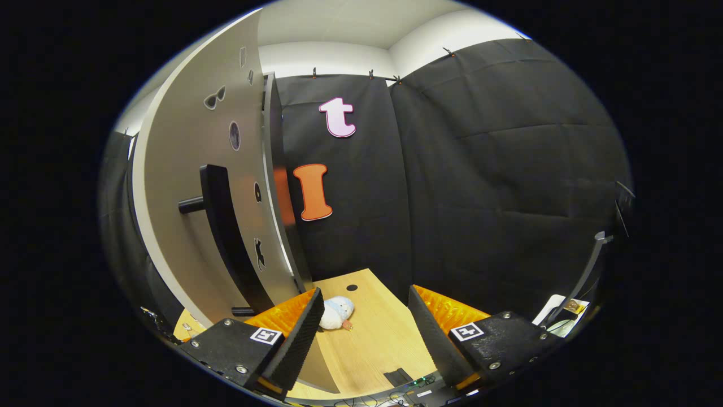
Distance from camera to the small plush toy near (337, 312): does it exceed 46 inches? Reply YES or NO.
NO.
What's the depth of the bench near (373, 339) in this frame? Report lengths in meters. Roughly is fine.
0.46 meters.
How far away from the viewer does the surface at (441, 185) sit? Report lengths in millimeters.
856 millimeters.
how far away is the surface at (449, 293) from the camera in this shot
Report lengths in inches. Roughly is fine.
33 inches.
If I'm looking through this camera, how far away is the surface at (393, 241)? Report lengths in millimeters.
1104 millimeters.
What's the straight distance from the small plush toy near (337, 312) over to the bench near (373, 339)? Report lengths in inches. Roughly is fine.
7 inches.
